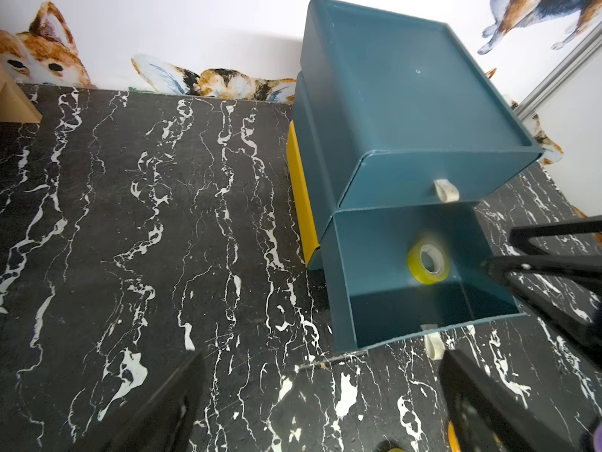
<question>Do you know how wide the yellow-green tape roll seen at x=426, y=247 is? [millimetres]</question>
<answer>52 millimetres.</answer>
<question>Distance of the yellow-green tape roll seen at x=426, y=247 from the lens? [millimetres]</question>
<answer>318 millimetres.</answer>
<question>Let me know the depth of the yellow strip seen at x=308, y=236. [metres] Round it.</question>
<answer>0.34 metres.</answer>
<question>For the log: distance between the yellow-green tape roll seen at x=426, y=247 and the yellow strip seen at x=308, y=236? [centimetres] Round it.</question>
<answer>15 centimetres.</answer>
